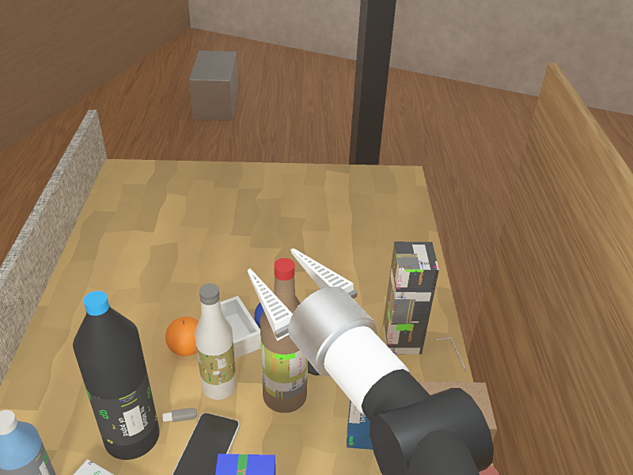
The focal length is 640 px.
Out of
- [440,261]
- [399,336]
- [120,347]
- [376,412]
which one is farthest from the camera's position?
[440,261]

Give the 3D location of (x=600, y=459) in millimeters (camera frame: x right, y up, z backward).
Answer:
(536, -418, -1205)

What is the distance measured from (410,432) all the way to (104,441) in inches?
23.59

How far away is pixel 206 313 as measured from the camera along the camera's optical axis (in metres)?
0.98

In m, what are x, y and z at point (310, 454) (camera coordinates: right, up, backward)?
(-0.009, -0.346, -1.018)

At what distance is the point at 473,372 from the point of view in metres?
2.10

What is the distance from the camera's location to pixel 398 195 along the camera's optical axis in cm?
157.1

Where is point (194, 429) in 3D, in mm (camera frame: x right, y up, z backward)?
(-198, -311, -1039)

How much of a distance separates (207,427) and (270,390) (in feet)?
0.38

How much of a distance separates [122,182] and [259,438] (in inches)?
31.95

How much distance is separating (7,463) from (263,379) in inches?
15.25

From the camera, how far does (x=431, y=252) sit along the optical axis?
1.08 metres

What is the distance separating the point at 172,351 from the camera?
3.735 ft

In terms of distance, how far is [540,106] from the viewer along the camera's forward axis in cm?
155.5

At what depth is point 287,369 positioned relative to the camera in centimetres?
100.5

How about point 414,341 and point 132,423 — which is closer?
point 132,423

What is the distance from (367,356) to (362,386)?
0.104 feet

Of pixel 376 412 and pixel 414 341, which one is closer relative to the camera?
pixel 376 412

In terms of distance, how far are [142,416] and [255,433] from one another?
19.0cm

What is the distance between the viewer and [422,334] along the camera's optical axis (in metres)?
1.15

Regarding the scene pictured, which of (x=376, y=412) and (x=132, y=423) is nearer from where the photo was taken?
(x=376, y=412)

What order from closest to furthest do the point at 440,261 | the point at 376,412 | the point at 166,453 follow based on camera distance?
the point at 376,412 < the point at 166,453 < the point at 440,261

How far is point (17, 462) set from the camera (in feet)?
2.85
